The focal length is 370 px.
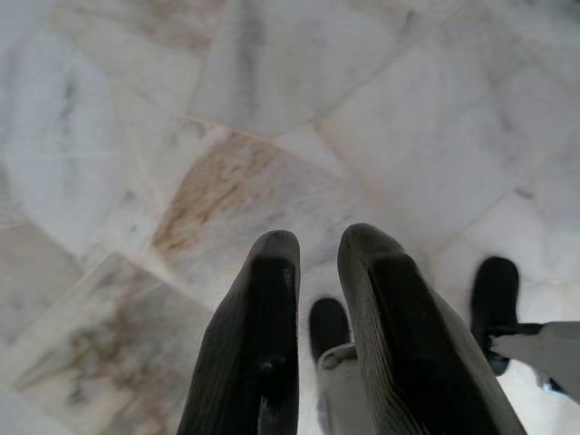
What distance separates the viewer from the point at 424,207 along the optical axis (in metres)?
0.66

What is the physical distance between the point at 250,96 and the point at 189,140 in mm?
144

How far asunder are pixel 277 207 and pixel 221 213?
0.349 ft

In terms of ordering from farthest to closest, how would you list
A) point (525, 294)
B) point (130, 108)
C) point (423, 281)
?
1. point (130, 108)
2. point (525, 294)
3. point (423, 281)

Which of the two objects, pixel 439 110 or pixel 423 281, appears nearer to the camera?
pixel 423 281

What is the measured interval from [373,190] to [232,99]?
0.32m

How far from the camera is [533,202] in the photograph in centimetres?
64.6

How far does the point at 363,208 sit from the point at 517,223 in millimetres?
270

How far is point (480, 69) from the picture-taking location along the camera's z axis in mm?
675

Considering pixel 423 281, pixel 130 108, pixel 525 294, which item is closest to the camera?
pixel 423 281

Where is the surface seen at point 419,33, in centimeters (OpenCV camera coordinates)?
(24.0, -34.8, 69.2)

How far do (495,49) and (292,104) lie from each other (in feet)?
1.28

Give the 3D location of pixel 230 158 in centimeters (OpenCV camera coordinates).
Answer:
(-11.7, -11.2, 69.5)

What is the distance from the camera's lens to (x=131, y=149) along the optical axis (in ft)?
2.35

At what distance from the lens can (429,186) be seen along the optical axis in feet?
2.18

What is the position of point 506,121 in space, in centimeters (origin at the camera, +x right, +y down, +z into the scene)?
(38.8, -17.3, 66.1)

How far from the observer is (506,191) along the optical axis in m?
0.65

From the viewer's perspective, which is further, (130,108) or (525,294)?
(130,108)

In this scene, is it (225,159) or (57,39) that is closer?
(225,159)

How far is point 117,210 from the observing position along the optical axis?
0.71 metres

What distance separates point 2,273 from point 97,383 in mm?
291

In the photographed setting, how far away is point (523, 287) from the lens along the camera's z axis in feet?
2.10

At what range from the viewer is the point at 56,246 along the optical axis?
71.3 cm
